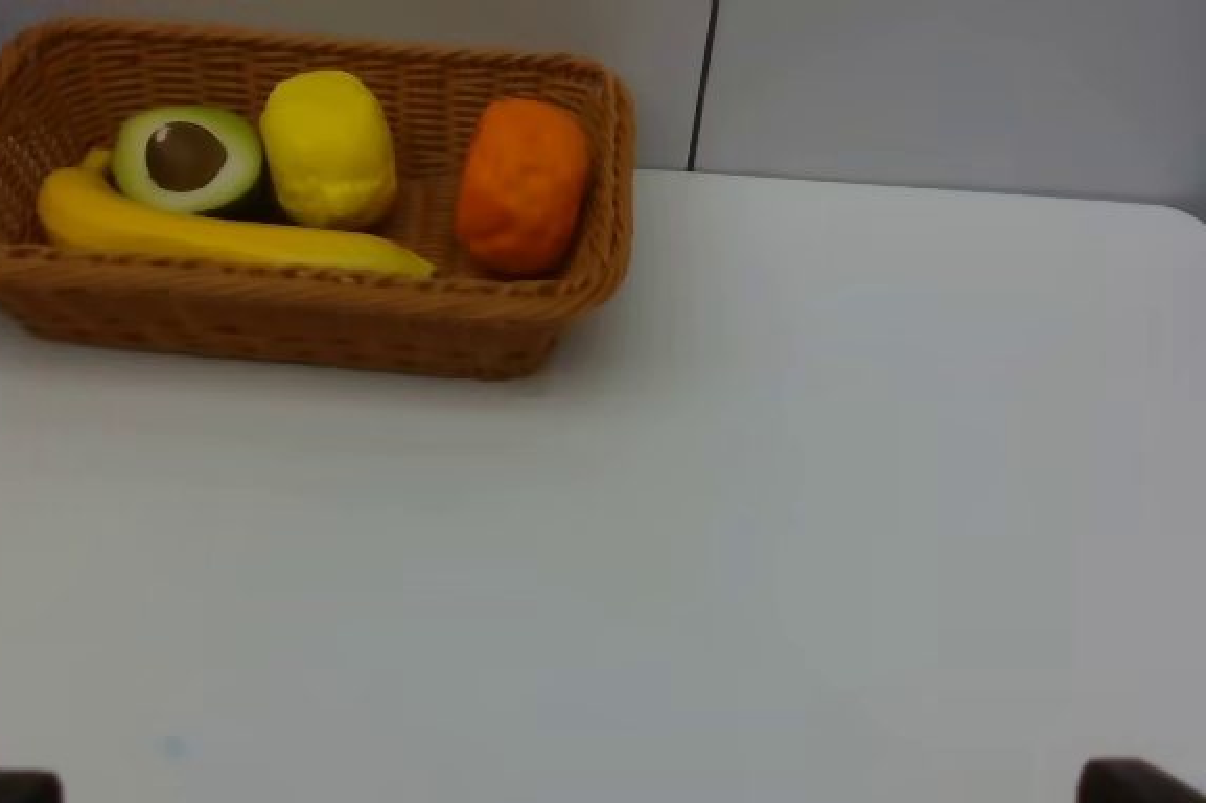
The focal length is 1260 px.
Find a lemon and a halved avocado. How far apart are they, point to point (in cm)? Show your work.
Lemon: pixel (325, 126), depth ≈ 55.1 cm
Halved avocado: pixel (187, 157), depth ≈ 55.8 cm
Offset in the image plane ≈ 6.3 cm
Depth offset = 55.8 - 55.1 = 0.7 cm
Distance = √(offset in the image plane² + depth offset²) = √(6.3² + 0.7²) = 6.3 cm
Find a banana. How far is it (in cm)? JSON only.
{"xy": [84, 214], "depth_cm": 54.2}
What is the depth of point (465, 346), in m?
0.531
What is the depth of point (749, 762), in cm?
43.1
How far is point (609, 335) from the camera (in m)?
0.587
